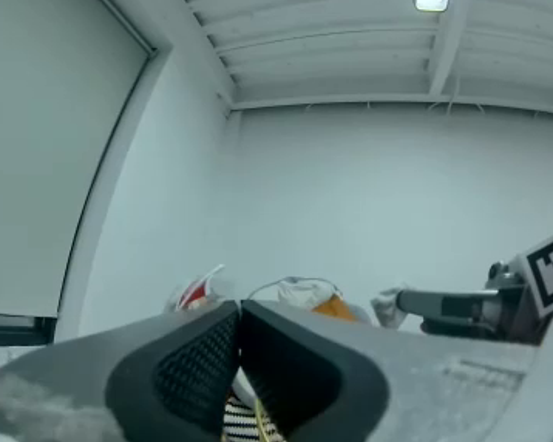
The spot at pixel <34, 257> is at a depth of 0.82 metres.
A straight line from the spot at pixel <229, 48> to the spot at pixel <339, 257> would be 1.97 metres long.
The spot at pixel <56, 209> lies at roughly 0.91 metres from the camera.
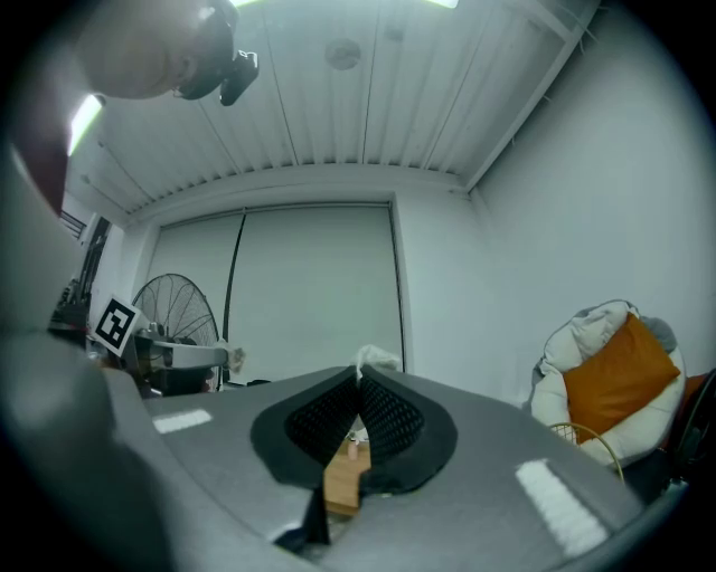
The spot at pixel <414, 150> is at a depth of 1.47 metres.
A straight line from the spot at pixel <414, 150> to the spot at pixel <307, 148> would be 1.12 metres long.
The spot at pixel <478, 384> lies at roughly 1.20 metres from the camera.
